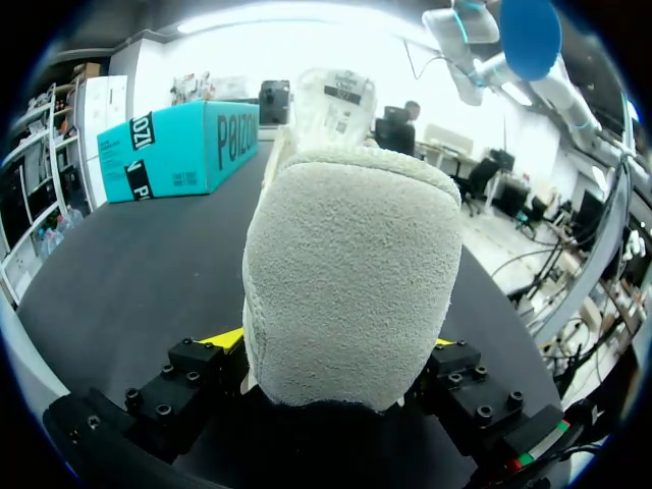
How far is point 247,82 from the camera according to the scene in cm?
195.4

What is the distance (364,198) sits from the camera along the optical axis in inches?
2.00

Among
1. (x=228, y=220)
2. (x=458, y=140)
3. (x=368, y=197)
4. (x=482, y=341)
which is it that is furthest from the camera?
(x=458, y=140)

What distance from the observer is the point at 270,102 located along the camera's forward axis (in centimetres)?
205.1

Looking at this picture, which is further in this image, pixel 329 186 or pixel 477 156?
pixel 477 156

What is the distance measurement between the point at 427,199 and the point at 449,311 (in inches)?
6.15

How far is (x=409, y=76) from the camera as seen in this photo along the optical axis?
89.67 inches

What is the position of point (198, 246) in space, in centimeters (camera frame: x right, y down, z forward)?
(-13.8, -0.5, 20.0)

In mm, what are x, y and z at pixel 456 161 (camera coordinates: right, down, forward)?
(1984, -1368, 2660)

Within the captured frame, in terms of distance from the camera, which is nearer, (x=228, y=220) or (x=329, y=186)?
(x=329, y=186)

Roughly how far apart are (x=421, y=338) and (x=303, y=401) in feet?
0.147

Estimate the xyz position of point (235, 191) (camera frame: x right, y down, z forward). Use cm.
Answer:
(-15.5, -10.1, 33.1)

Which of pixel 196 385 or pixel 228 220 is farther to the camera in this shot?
pixel 228 220

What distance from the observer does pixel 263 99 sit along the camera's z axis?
79.11 inches

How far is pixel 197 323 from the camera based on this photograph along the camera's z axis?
12.8 cm

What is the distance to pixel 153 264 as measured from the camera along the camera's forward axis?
0.547 ft

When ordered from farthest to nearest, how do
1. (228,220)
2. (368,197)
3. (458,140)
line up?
(458,140)
(228,220)
(368,197)

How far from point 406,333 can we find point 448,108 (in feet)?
13.219

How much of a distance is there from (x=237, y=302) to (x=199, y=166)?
0.252 metres

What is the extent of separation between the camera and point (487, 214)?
292.3 centimetres

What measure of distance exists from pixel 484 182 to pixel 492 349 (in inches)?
126.97

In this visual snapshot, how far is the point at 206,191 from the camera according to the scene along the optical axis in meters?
0.305

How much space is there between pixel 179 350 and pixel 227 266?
0.127 m
